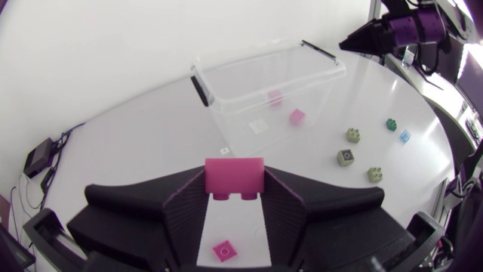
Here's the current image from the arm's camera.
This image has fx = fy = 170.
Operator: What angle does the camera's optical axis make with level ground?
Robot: About 50°
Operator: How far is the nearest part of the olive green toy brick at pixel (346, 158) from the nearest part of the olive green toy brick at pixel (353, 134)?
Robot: About 4.5 centimeters
